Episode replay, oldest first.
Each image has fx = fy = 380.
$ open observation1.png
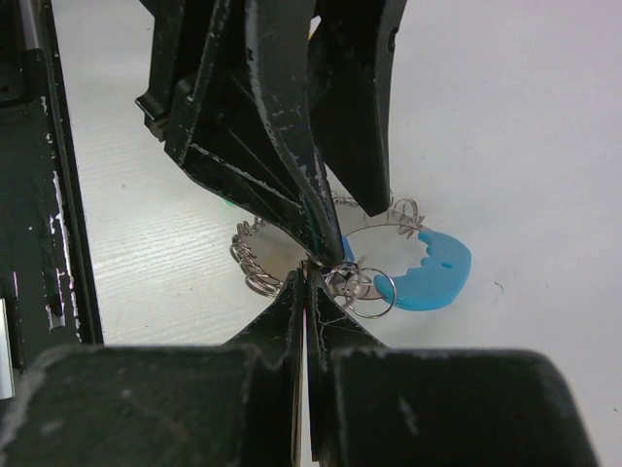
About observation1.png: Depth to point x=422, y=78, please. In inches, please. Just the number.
13.7
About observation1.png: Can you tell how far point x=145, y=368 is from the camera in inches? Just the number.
1.3
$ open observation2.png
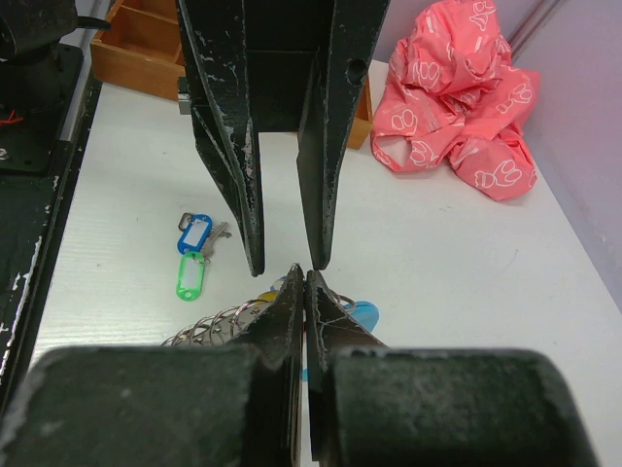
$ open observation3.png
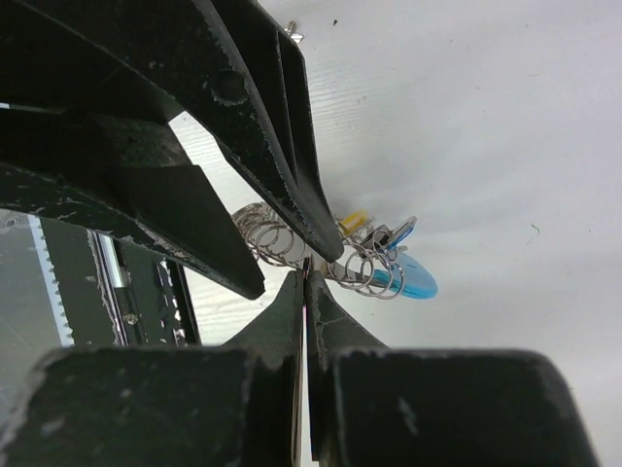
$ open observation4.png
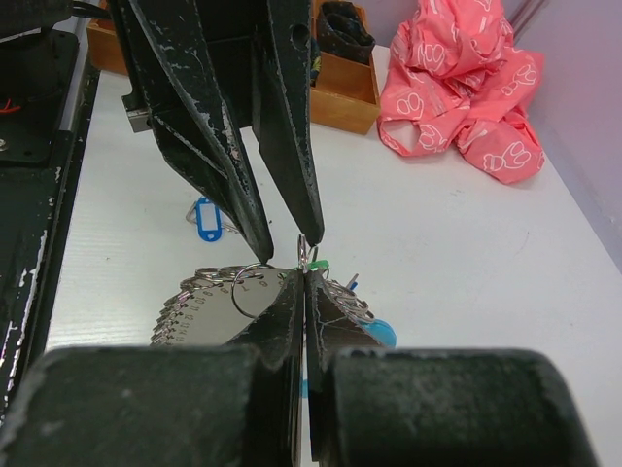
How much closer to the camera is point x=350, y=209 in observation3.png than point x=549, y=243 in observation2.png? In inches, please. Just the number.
9.3
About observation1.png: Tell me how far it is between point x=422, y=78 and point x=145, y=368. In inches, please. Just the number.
14.6
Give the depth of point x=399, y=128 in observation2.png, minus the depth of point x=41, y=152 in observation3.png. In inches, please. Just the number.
18.9
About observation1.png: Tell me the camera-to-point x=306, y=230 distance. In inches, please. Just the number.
6.2
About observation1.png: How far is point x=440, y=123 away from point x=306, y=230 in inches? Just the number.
9.3
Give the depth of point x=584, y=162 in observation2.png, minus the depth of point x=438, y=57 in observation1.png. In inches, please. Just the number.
10.4
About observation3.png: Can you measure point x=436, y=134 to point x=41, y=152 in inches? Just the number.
11.2
